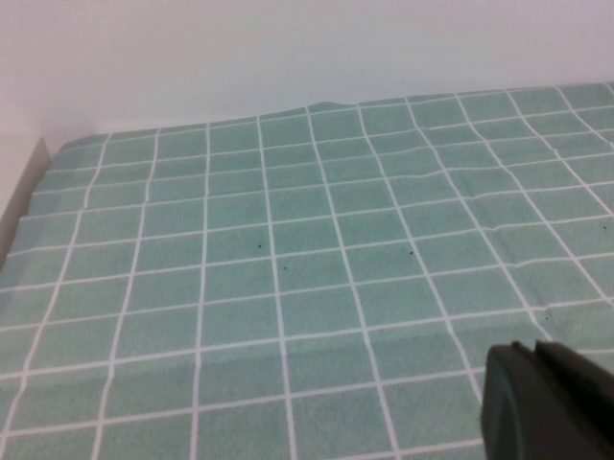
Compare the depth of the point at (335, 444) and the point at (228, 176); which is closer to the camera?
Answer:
point at (335, 444)
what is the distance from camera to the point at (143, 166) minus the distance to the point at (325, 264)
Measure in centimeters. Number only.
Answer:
11.0
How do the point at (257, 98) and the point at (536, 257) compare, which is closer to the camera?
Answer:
point at (536, 257)
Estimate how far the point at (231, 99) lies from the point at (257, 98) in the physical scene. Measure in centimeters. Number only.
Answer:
2.4
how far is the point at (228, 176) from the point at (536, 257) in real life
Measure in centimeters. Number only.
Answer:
24.3
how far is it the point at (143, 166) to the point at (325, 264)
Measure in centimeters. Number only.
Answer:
20.2
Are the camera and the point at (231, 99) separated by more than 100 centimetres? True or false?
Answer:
False
